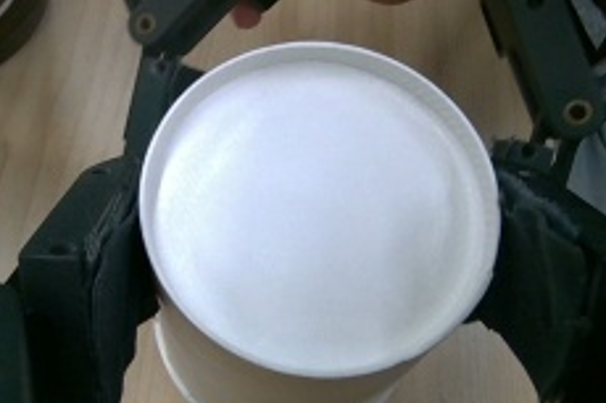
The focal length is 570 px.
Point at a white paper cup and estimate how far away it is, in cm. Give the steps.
Location: (317, 206)
Edges: (173, 105), (423, 354)
Span in the image = √((423 - 173)² + (354 - 105)²) = 353 px
Real span ≈ 5.3 cm
Distance from the camera = focal length × real span / span in the image = 570 × 5.3 / 353 = 8.6 cm
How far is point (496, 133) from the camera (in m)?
0.28
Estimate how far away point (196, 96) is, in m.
0.09
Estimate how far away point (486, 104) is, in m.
0.28
